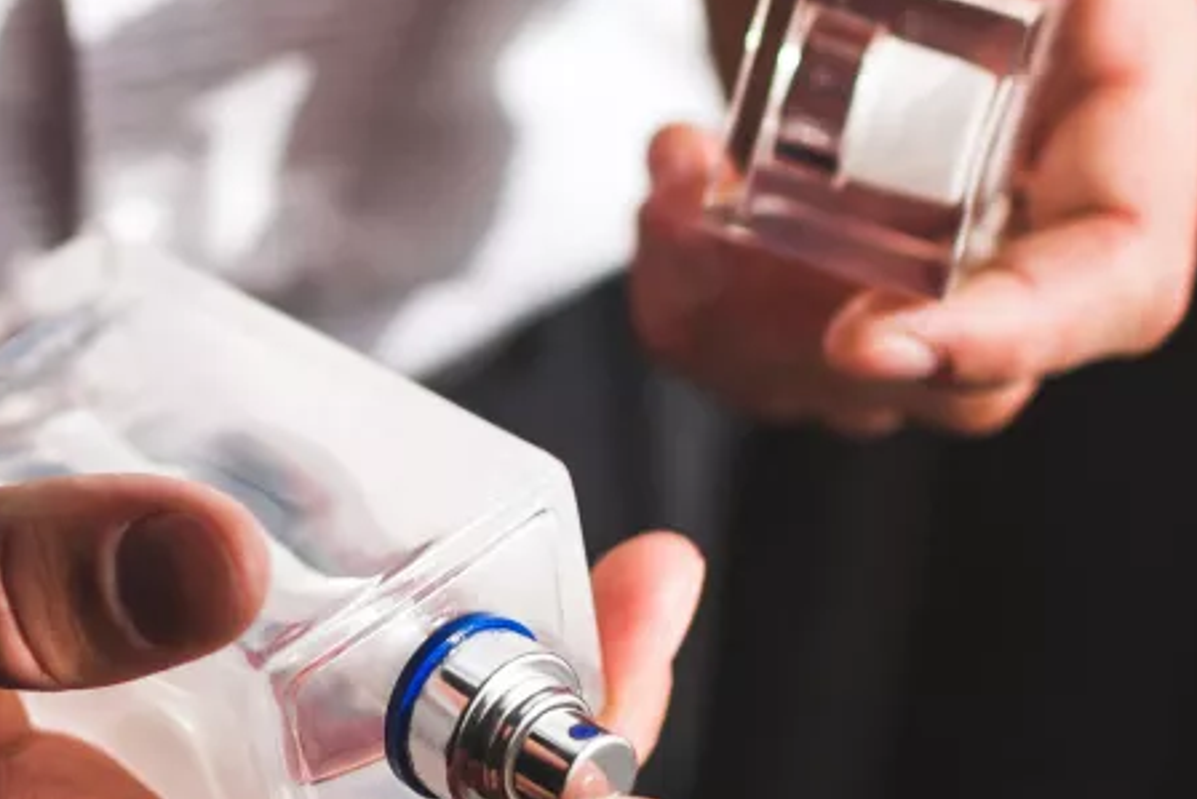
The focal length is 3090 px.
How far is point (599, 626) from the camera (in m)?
0.404
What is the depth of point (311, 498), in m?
0.392
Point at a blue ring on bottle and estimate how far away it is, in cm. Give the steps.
Location: (423, 677)
Endpoints: (388, 768), (476, 613)
Size in pixels = √((476 - 388)² + (768 - 613)²) = 178 px
Actual size ≈ 2.1 cm
Distance = focal length · actual size / size in pixels = 3090 · 2.1 / 178 = 36.5 cm
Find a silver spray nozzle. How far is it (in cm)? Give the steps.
Location: (500, 725)
Endpoints: (399, 680), (631, 781)
Size in pixels = √((631 - 399)² + (781 - 680)²) = 253 px
Actual size ≈ 3.0 cm
Distance = focal length · actual size / size in pixels = 3090 · 3.0 / 253 = 36.6 cm
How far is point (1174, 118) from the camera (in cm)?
47.9
